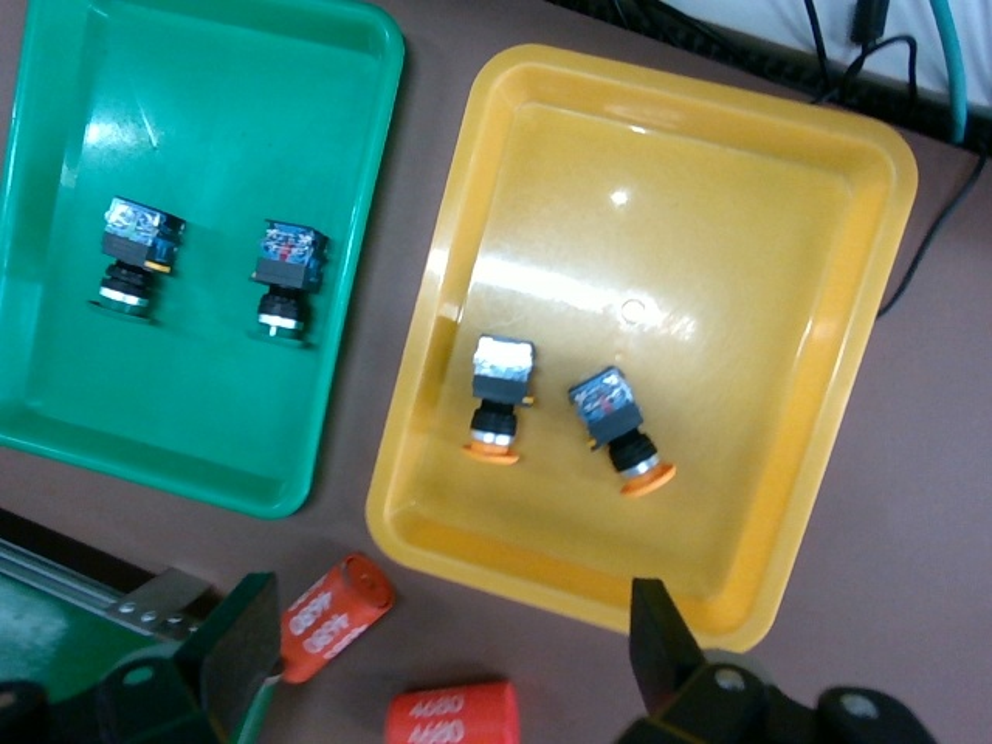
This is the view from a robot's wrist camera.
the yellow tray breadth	26 cm.
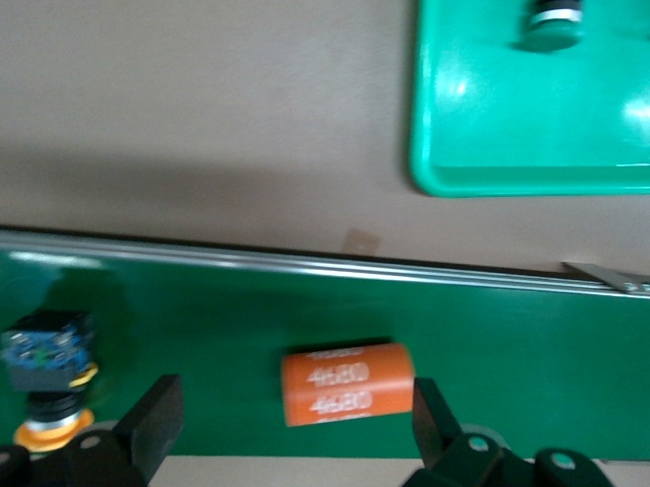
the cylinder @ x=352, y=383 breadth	4 cm.
